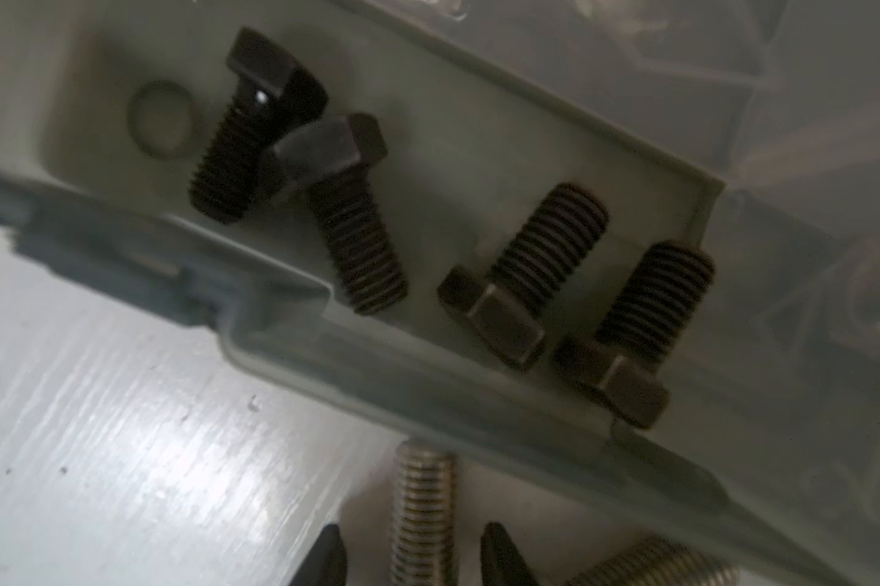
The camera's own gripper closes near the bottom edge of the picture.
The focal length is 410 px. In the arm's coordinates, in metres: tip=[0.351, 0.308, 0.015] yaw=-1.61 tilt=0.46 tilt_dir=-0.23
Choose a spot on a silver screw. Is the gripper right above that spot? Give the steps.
Silver screw: at (425, 560)
Going straight down, the gripper lands at: (409, 553)
Error right in the picture ≈ 0.003 m
Error up in the picture ≈ 0.003 m
Picture right, in the arm's axes = (cos(yaw), sin(yaw)) = (cos(-1.61), sin(-1.61)) = (-0.039, -0.999)
Picture up, in the arm's axes = (-sin(yaw), cos(yaw)) = (0.999, -0.039)
Move = error right × picture right + error up × picture up = 0.003 × (-0.039, -0.999) + 0.003 × (0.999, -0.039) = (0.003, -0.003) m
New position = tip + move = (0.351, 0.308) + (0.003, -0.003) = (0.354, 0.305) m
Length of the move = √(0.003² + (-0.003)²) = 0.004 m
Lined up (within 0.02 m)? 0.004 < 0.02, so yes
